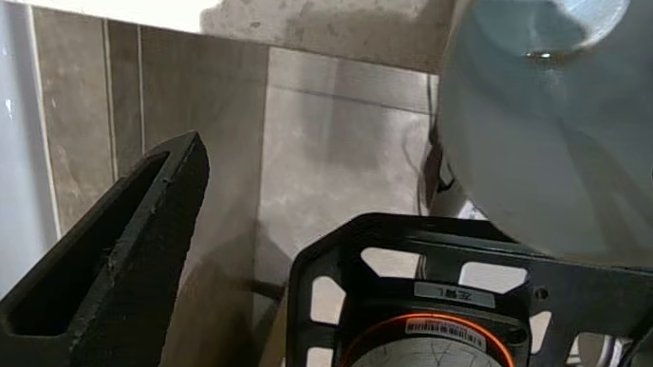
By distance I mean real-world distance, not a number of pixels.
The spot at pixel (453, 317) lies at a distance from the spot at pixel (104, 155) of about forty-two centimetres.
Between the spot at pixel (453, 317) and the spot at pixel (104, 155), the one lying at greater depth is the spot at pixel (104, 155).
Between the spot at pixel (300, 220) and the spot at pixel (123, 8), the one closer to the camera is the spot at pixel (123, 8).
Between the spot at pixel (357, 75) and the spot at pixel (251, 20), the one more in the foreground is the spot at pixel (251, 20).
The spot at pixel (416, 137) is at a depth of one hundred twenty-three centimetres.
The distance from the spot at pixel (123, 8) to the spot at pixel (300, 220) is one hundred fifteen centimetres.
